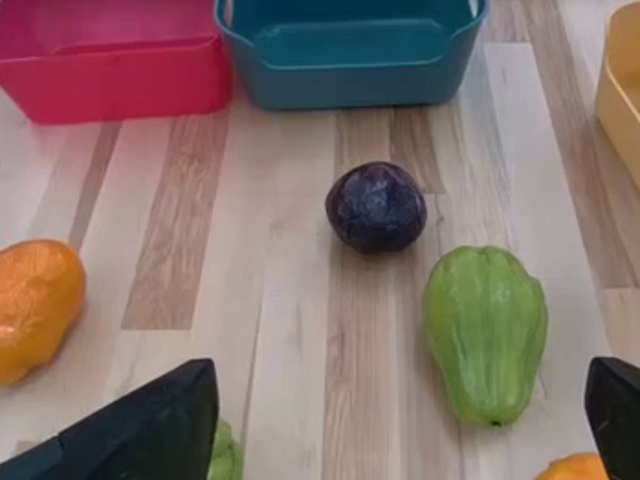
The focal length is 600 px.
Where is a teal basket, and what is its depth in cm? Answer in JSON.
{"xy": [351, 6], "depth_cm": 54.1}
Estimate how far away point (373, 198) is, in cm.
37.5
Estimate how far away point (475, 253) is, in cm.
34.3
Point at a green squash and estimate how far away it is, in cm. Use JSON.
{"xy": [486, 330], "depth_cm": 32.2}
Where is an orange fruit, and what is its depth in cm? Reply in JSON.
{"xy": [13, 310], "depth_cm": 33.3}
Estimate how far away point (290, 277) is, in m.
0.403
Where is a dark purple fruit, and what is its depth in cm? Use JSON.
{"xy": [376, 206], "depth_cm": 37.4}
